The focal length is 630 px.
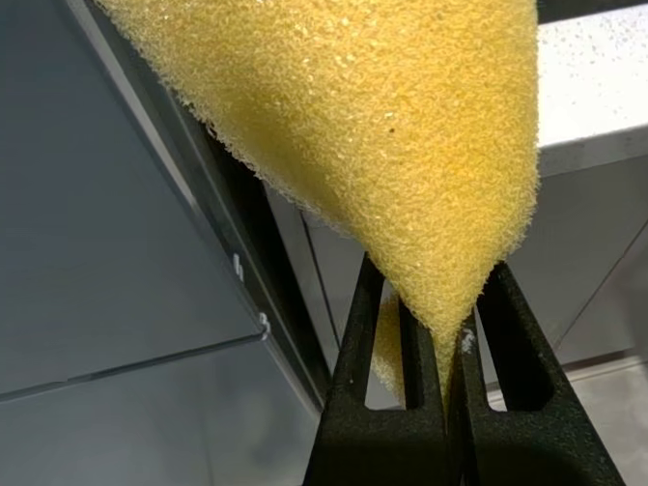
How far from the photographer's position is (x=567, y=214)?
1.618 feet

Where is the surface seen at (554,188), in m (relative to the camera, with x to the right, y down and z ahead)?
(0.171, -0.040, 0.449)

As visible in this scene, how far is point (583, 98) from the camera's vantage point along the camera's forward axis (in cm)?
39.6

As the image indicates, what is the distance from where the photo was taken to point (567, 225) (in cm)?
51.3

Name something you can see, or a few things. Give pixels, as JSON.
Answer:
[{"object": "yellow sponge", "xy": [357, 71]}]

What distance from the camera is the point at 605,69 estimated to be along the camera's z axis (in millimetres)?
404

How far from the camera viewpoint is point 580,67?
0.407 meters

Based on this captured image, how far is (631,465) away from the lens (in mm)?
1053

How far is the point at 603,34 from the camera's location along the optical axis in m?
0.418

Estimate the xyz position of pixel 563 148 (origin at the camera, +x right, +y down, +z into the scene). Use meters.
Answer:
(0.154, -0.061, 0.389)

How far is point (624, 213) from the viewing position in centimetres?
51.0
